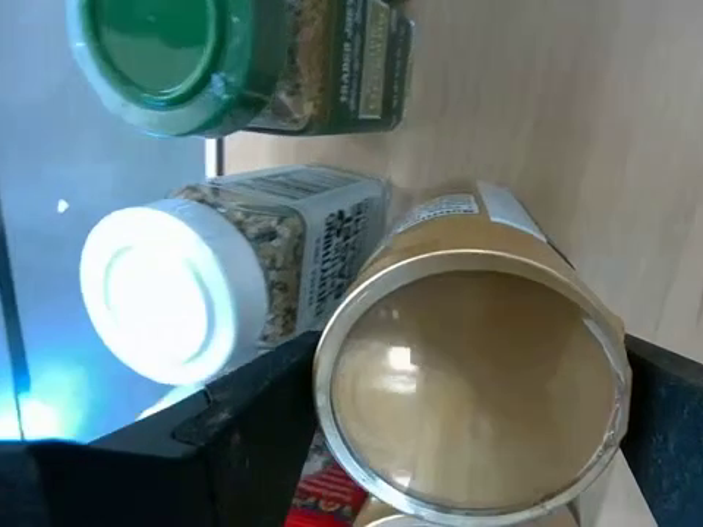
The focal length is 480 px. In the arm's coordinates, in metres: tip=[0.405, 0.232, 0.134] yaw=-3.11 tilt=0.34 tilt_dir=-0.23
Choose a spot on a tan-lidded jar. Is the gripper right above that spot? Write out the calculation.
Tan-lidded jar: pixel (467, 372)
Spot straight below the gripper: (462, 350)
Error right in the picture ≈ 0.006 m
Error up in the picture ≈ 0.005 m (measured in the arm's xy plane; from this camera angle, the point appears below the landing spot)
Picture right, in the arm's axes = (cos(yaw), sin(yaw)) = (cos(-3.11), sin(-3.11)) = (-1.000, -0.032)
Picture up, in the arm's axes = (-sin(yaw), cos(yaw)) = (0.032, -1.000)
Move = error right × picture right + error up × picture up = 0.006 × (-1.000, -0.032) + 0.005 × (0.032, -1.000) = (-0.006, -0.005) m
Goal = tip + move = (0.405, 0.232) + (-0.006, -0.005) = (0.399, 0.227) m
Distance to move = √((-0.006)² + (-0.005)²) = 0.008 m
Lined up (within 0.02 m)? 0.008 < 0.02, so yes
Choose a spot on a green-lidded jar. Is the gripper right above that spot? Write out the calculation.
Green-lidded jar: pixel (154, 60)
Spot straight below the gripper: (462, 350)
Error right in the picture ≈ -0.056 m
Error up in the picture ≈ 0.062 m
Picture right, in the arm's axes = (cos(yaw), sin(yaw)) = (cos(-3.11), sin(-3.11)) = (-1.000, -0.032)
Picture up, in the arm's axes = (-sin(yaw), cos(yaw)) = (0.032, -1.000)
Move = error right × picture right + error up × picture up = -0.056 × (-1.000, -0.032) + 0.062 × (0.032, -1.000) = (0.058, -0.060) m
Goal = tip + move = (0.405, 0.232) + (0.058, -0.060) = (0.463, 0.172) m
Distance to move = √(0.058² + (-0.060)²) = 0.083 m
Lined up (within 0.02 m)? 0.083 ≥ 0.02, so no
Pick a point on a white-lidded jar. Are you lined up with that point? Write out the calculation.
White-lidded jar: pixel (160, 299)
Spot straight below the gripper: (462, 350)
Error right in the picture ≈ -0.060 m
Error up in the picture ≈ 0.014 m
Picture right, in the arm's axes = (cos(yaw), sin(yaw)) = (cos(-3.11), sin(-3.11)) = (-1.000, -0.032)
Picture up, in the arm's axes = (-sin(yaw), cos(yaw)) = (0.032, -1.000)
Move = error right × picture right + error up × picture up = -0.060 × (-1.000, -0.032) + 0.014 × (0.032, -1.000) = (0.060, -0.012) m
Goal = tip + move = (0.405, 0.232) + (0.060, -0.012) = (0.465, 0.220) m
Distance to move = √(0.060² + (-0.012)²) = 0.061 m
Lined up (within 0.02 m)? 0.061 ≥ 0.02, so no
